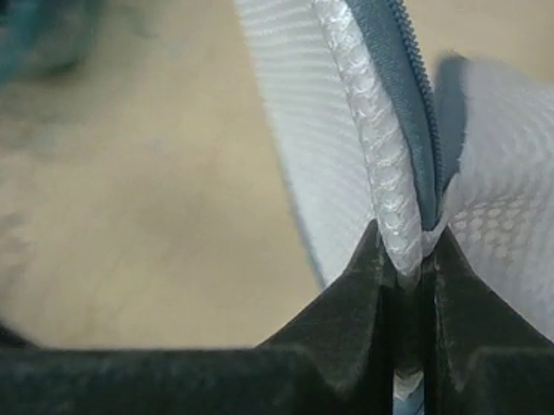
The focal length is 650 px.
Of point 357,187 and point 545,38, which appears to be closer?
point 357,187

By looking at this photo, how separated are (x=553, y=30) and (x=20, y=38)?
1.074ft

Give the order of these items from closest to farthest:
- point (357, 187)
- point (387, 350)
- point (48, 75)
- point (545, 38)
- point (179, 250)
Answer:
point (387, 350)
point (357, 187)
point (545, 38)
point (179, 250)
point (48, 75)

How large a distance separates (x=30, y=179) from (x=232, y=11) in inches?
8.68

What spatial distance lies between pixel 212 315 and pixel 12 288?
192mm

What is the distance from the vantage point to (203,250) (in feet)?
1.549

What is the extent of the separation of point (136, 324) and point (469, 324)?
0.443 meters

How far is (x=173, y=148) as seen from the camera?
48.4cm

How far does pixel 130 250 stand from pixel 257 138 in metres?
0.133

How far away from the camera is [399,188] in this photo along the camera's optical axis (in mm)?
101

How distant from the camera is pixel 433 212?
0.357 ft

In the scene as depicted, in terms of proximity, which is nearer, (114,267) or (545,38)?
(545,38)

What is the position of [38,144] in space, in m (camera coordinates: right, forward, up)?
(-0.182, 0.554, 0.051)

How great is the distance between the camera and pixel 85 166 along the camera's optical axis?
1.732 feet

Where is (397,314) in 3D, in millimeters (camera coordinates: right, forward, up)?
(17, 90, -15)

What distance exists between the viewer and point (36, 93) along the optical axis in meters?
0.554

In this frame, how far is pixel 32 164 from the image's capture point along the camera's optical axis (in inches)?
21.97

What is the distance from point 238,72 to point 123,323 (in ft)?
0.665

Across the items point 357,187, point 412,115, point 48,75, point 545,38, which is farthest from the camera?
point 48,75

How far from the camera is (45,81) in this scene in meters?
0.548

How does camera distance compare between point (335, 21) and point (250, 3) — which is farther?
point (250, 3)

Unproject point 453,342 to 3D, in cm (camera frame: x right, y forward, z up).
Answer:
(2.1, 7.7, -1.7)

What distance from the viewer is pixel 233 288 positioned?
1.508 ft
